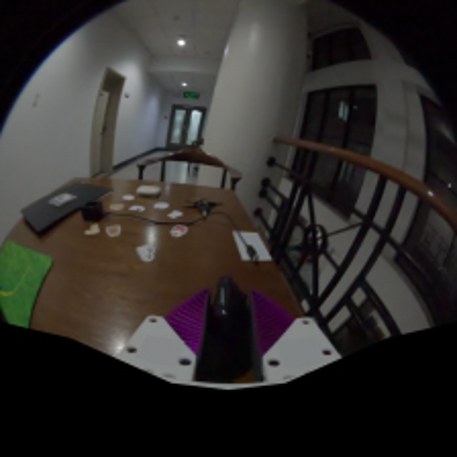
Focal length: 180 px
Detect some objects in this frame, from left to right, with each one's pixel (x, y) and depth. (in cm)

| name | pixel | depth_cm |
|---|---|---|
| white paper sticker | [92, 229] | 28.7 |
| black power adapter | [92, 211] | 30.2 |
| white paper sticker | [115, 229] | 30.8 |
| white paper sticker | [147, 254] | 27.4 |
| white paper sticker | [178, 231] | 35.6 |
| wooden chair | [194, 154] | 117.6 |
| black cable | [251, 251] | 33.3 |
| white paper sheet | [254, 239] | 38.9 |

